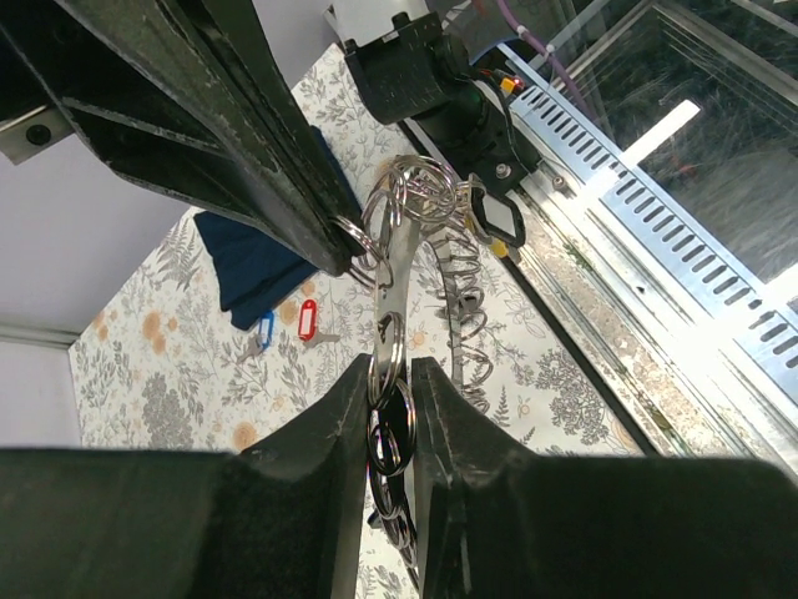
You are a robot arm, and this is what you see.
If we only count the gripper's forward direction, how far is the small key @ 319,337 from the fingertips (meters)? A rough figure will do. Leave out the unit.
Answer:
0.24
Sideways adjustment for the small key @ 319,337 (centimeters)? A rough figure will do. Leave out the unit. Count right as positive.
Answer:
-9
